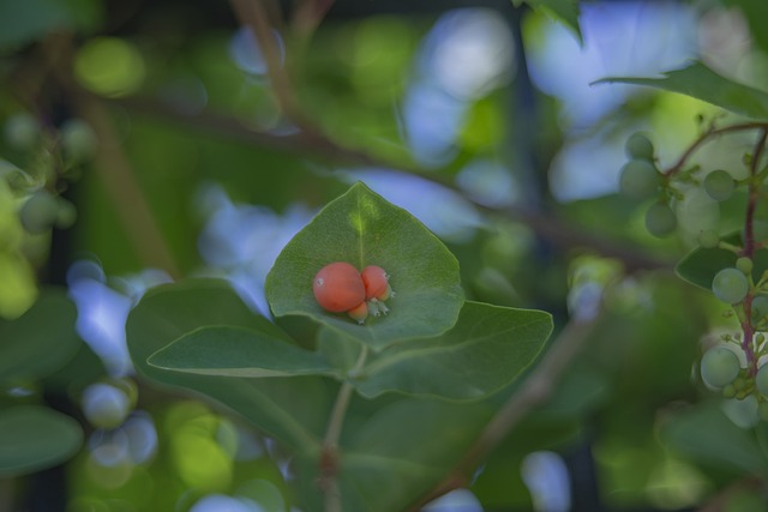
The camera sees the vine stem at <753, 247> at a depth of 0.35 m.
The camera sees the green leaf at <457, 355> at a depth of 0.36 m.
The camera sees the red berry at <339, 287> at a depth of 0.32 m.
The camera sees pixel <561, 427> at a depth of 0.45 m.
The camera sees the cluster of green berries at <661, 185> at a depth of 0.37 m.
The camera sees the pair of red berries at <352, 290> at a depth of 0.32 m.
